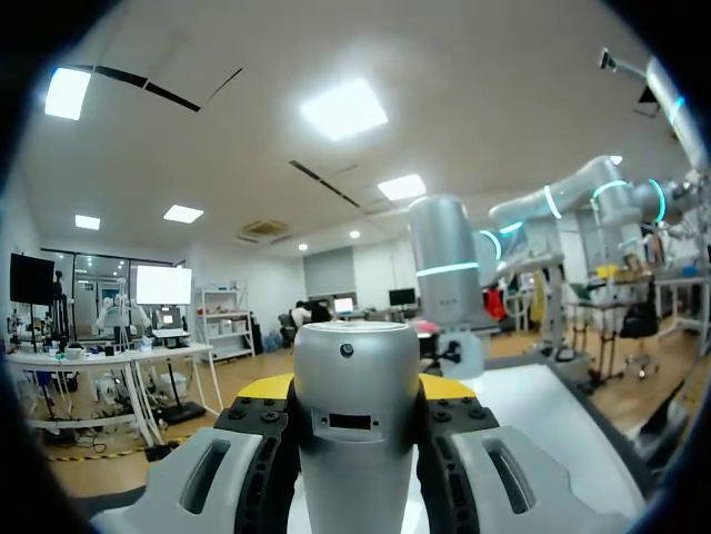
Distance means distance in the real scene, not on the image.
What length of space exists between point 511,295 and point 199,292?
248.50 inches

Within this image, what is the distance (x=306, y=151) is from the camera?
2.258 metres

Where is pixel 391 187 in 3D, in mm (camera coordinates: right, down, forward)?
(449, -1291, 3279)

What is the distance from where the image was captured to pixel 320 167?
8.548 feet

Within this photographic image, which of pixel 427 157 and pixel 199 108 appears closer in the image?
pixel 199 108

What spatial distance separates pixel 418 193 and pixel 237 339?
15.080 feet

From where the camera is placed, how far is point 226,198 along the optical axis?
2.865 metres

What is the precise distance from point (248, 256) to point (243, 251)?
153 mm

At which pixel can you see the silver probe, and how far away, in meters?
(356, 411), 0.070 meters

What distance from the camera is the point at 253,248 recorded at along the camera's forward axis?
205.20 inches

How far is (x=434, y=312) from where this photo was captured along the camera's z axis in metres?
0.324

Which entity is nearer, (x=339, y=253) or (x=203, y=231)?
(x=203, y=231)

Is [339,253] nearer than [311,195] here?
No

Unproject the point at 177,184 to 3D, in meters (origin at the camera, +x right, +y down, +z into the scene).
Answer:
(-2.353, -1.167, 2.162)

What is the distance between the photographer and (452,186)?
333.6 cm

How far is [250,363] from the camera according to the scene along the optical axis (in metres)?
3.845

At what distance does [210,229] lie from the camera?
376.2cm

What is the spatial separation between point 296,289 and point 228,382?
3.418 meters
